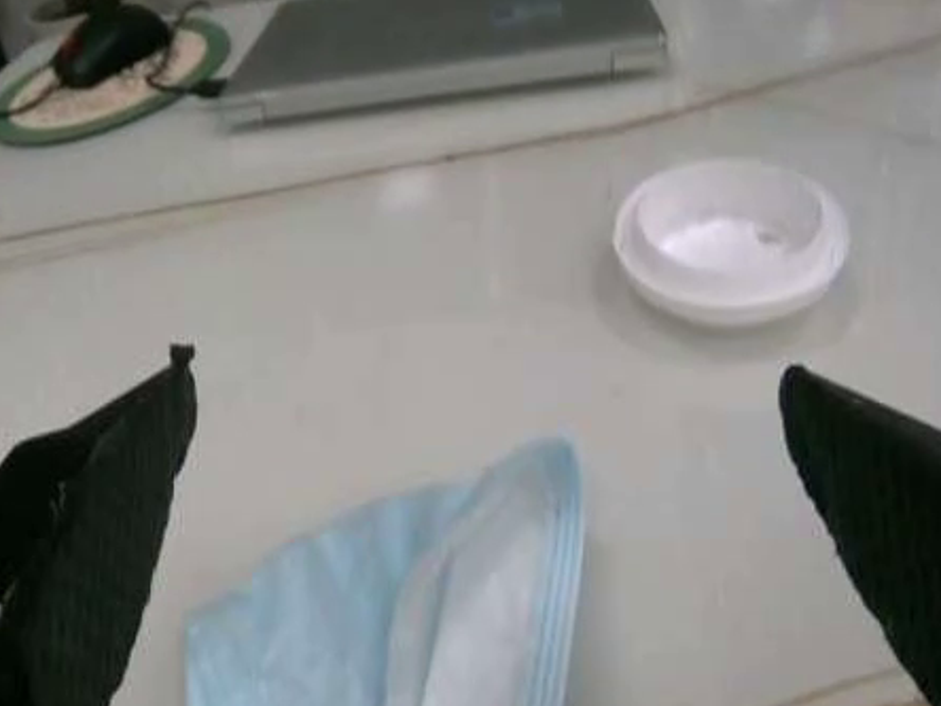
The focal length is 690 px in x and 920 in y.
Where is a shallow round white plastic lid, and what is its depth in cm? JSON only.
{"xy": [730, 242], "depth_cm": 31.8}
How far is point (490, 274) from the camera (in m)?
0.33
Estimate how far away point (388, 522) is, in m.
0.24
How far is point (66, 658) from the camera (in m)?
0.08
